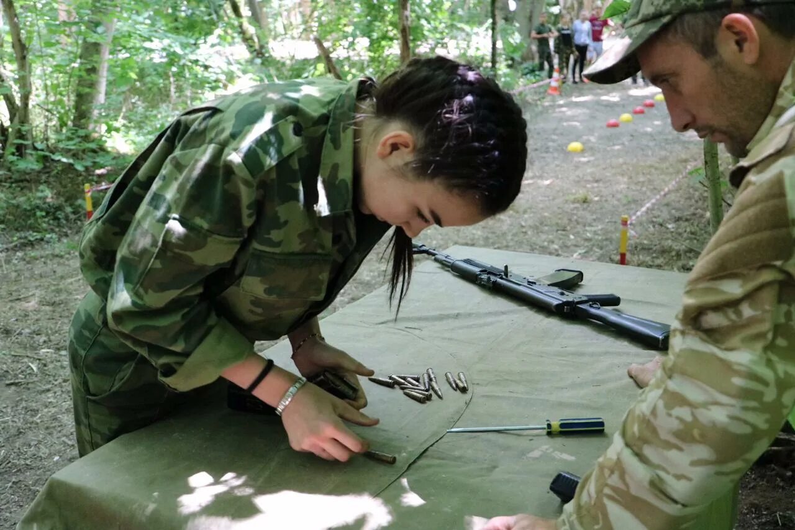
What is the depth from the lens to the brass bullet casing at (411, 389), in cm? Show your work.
Opposite edges: (399, 388), (428, 392)
Real span parallel to the image plane ≈ 8.2 cm
Span in the image = √((428 − 399)² + (392 − 388)²) = 29 px
Focal length ≈ 690 px
Distance = focal length × real span / span in the image = 690 × 8.2 / 29 = 195.1 cm
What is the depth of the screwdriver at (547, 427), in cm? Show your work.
Opposite edges: (446, 431), (605, 424)
Real span parallel to the image plane ≈ 39.1 cm
Span in the image = √((605 − 446)² + (431 − 424)²) = 159 px
Distance = focal length × real span / span in the image = 690 × 39.1 / 159 = 169.7 cm
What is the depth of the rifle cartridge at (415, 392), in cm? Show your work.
Opposite edges: (398, 388), (432, 396)
Real span parallel to the image plane ≈ 9.6 cm
Span in the image = √((432 − 398)² + (396 − 388)²) = 35 px
Distance = focal length × real span / span in the image = 690 × 9.6 / 35 = 189.3 cm
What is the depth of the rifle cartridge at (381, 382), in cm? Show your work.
Opposite edges: (368, 377), (395, 385)
Real span parallel to the image plane ≈ 8.1 cm
Span in the image = √((395 − 368)² + (385 − 377)²) = 28 px
Distance = focal length × real span / span in the image = 690 × 8.1 / 28 = 199.6 cm
